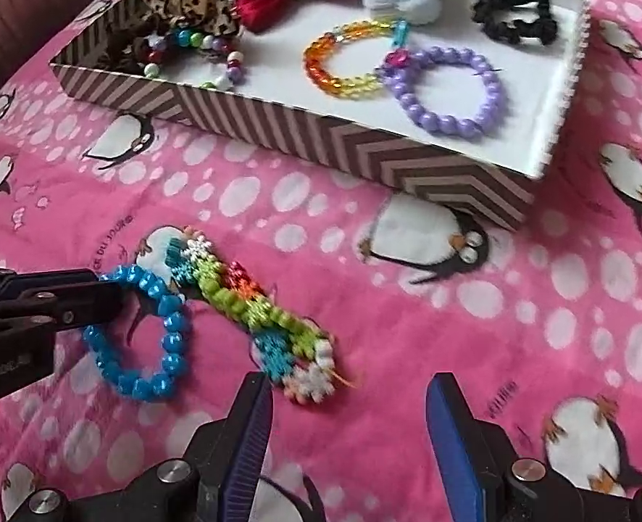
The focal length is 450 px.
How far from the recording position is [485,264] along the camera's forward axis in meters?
0.17

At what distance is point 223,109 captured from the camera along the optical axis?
20.6 centimetres

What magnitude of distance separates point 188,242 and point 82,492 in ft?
0.39

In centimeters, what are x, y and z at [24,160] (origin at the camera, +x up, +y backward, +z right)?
(7.3, -26.5, -21.3)

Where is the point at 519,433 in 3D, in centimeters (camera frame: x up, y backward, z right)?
(-6.1, -13.8, 7.0)

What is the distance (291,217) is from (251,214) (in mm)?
19

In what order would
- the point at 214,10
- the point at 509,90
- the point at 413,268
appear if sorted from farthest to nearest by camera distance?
1. the point at 214,10
2. the point at 509,90
3. the point at 413,268

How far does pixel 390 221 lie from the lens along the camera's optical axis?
0.622 feet

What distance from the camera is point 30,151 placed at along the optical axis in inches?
10.56

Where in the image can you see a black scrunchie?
(516, 16)

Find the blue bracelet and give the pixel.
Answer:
(175,331)

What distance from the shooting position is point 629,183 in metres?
0.18

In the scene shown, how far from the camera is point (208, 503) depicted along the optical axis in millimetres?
70

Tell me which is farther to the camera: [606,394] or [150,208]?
[150,208]

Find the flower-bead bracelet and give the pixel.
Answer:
(266, 317)

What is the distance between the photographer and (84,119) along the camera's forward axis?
0.27 metres

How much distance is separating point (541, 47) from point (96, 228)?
0.934ft

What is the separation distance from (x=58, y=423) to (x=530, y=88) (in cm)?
29.4

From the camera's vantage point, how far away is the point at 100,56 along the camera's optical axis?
0.30m

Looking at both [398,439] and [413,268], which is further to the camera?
[413,268]
